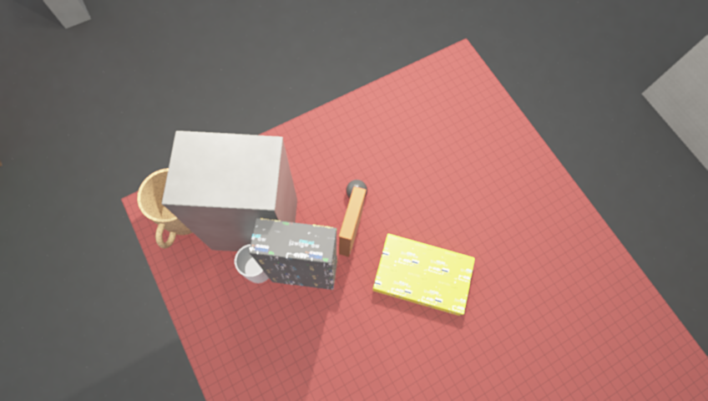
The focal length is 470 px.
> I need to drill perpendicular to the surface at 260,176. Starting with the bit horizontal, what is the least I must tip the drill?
roughly 90 degrees
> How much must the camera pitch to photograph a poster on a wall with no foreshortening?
roughly 70 degrees
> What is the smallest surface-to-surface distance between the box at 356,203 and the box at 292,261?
roughly 0.6in
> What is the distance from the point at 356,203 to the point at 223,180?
roughly 8.7in
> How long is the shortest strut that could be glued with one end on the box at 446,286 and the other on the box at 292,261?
roughly 2.7in
